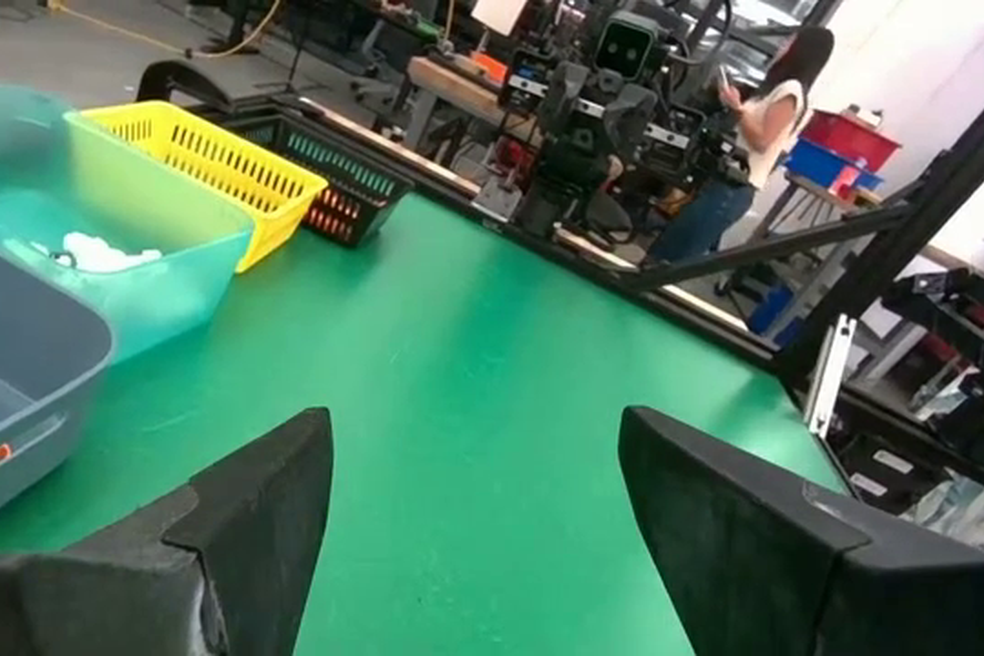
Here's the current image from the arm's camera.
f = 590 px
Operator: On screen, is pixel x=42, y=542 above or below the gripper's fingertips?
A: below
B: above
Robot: A
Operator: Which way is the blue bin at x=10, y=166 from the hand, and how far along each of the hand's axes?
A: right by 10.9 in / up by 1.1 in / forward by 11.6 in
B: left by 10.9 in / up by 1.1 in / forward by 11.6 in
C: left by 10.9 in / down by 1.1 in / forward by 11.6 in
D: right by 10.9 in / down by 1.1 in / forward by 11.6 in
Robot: B
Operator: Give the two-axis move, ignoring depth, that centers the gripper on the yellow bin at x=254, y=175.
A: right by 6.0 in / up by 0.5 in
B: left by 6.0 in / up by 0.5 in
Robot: B
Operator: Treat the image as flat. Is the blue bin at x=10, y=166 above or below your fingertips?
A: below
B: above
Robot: B
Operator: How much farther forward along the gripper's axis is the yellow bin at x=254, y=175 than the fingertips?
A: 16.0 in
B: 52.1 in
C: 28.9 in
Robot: A
